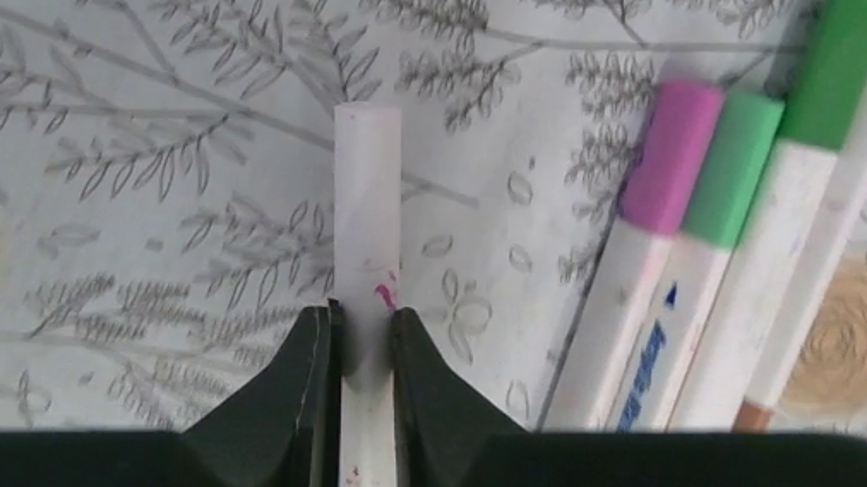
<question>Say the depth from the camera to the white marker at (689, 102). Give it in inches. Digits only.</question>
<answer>5.6</answer>
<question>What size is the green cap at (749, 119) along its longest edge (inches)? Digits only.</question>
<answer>1.2</answer>
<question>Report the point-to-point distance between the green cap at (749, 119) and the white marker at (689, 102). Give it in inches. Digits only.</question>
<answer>0.5</answer>
